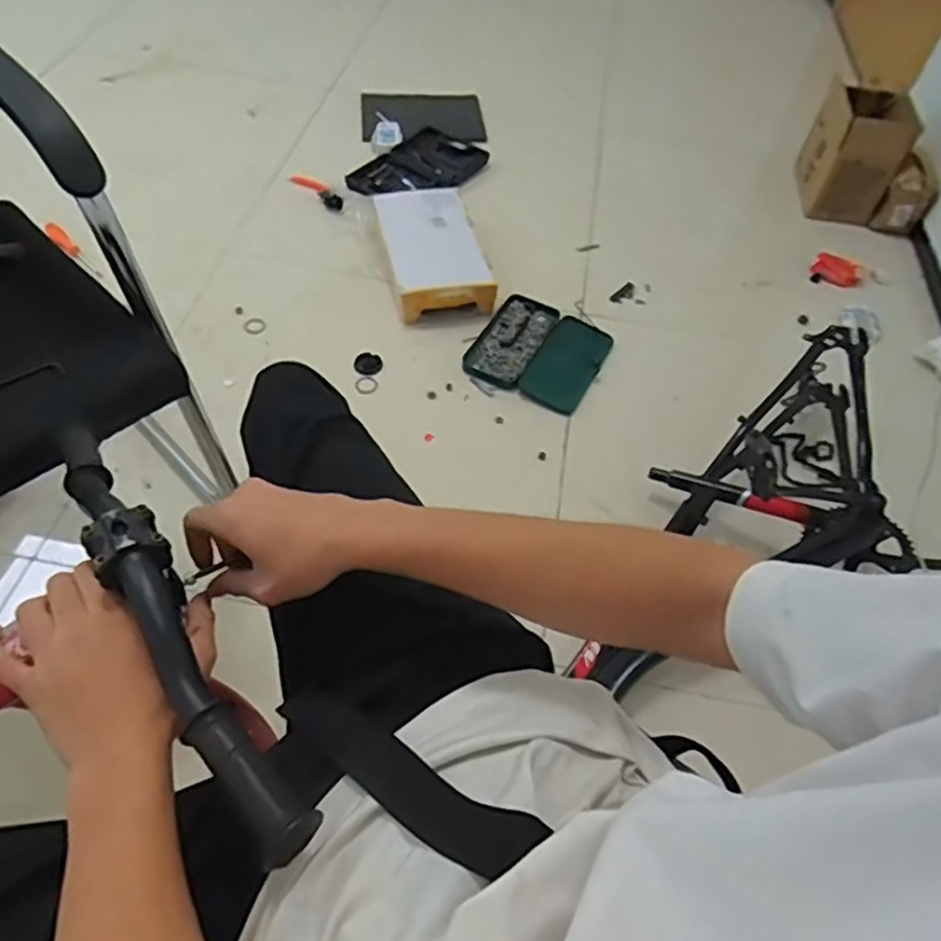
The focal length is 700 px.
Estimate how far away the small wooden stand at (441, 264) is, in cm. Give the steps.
Edge pixels: (420, 190), (451, 308)
Actual size ≈ 27.0 cm
Apparent size = √((451 - 420)² + (308 - 190)²) = 122 px
Distance from the camera = focal length · actual size / apparent size = 700 · 27.0 / 122 = 154.9 cm
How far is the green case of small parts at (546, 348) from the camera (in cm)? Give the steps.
Edge pixels: (481, 331), (594, 379)
Actual size ≈ 25.5 cm
Apparent size = √((594 - 481)² + (379 - 331)²) = 123 px
Distance from the camera = focal length · actual size / apparent size = 700 · 25.5 / 123 = 145.1 cm
